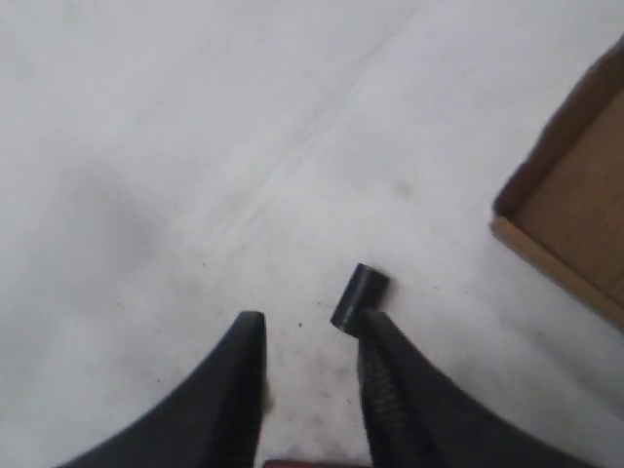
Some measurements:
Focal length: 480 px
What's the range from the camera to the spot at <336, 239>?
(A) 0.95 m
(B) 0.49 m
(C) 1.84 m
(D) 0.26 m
D
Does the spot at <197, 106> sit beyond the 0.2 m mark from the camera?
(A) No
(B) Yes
B
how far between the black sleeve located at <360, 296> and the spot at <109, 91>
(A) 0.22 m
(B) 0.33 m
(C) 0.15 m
A
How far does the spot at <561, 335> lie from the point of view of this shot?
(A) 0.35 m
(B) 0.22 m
B
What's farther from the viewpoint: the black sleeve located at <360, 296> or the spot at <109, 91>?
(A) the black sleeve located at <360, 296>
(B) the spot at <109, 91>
B
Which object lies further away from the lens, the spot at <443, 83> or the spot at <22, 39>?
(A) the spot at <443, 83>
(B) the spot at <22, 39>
B
